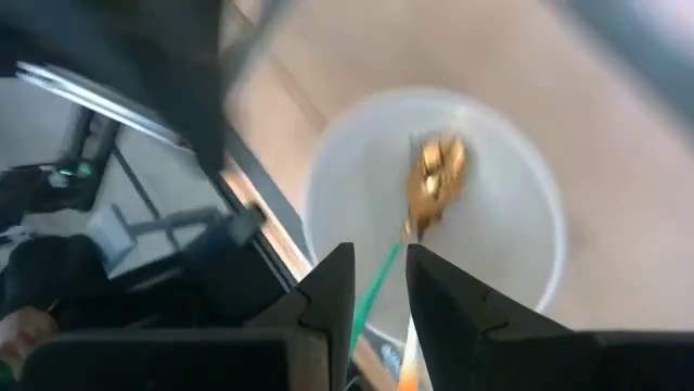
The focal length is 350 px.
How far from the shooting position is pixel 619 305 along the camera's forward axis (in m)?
0.211

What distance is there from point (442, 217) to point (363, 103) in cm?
10.5

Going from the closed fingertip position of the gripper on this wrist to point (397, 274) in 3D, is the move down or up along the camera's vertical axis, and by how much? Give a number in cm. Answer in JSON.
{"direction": "down", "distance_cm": 4.5}

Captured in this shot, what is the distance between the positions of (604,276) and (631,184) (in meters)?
0.058

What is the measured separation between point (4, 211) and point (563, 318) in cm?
61.6

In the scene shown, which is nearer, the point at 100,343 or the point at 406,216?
the point at 100,343

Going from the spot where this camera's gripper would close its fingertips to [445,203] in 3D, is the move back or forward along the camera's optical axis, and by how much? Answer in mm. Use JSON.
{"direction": "forward", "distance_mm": 144}

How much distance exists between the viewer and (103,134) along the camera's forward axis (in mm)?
464

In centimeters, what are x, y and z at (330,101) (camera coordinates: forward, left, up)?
(28.7, 1.4, 7.9)

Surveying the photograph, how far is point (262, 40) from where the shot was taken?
0.309 m

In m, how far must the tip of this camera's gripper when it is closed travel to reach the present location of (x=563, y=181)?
0.161

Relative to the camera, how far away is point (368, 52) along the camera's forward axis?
259 millimetres

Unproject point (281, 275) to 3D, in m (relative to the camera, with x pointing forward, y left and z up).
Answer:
(0.370, 0.070, -0.081)

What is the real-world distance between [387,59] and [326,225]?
0.416 feet

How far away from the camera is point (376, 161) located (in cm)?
27.6

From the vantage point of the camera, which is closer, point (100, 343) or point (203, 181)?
point (100, 343)

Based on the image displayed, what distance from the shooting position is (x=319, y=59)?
282mm

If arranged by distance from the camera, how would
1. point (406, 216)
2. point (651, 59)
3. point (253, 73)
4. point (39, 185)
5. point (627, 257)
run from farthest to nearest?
point (39, 185) > point (253, 73) > point (406, 216) > point (627, 257) > point (651, 59)

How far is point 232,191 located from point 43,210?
318mm

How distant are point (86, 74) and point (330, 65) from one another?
24.8 centimetres

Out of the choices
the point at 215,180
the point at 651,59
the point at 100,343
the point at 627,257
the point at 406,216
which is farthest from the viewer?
the point at 215,180

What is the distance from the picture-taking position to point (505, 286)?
9.66 inches

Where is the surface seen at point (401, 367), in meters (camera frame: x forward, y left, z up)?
(0.310, -0.048, -0.150)

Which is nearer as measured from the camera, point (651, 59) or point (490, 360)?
point (490, 360)

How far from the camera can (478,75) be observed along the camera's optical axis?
0.223 metres

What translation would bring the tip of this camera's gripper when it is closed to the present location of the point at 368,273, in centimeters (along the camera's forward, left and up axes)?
(19.3, -0.7, -4.6)

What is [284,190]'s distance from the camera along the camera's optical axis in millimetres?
337
